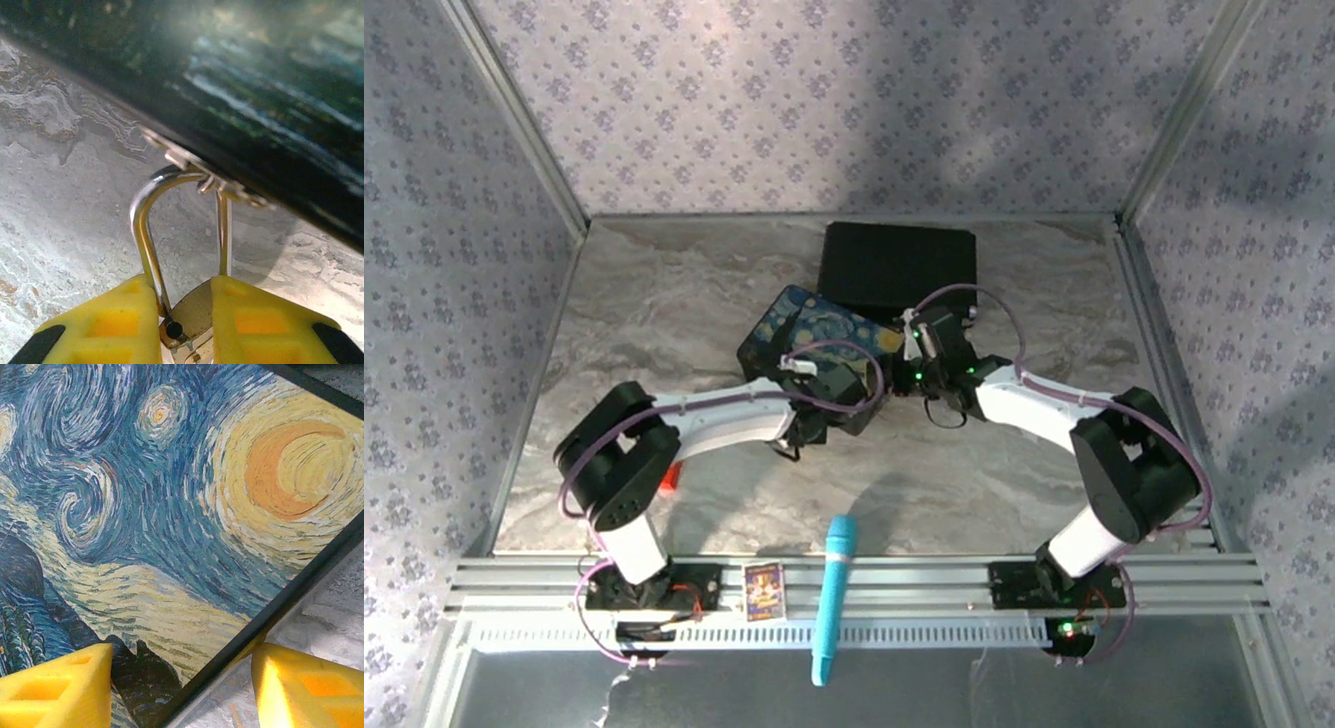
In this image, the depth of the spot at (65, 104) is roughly 14 cm.
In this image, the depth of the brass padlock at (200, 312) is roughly 9 cm.
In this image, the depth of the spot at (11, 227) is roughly 14 cm.
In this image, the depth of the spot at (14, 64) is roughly 14 cm.
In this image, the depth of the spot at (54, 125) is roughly 14 cm.
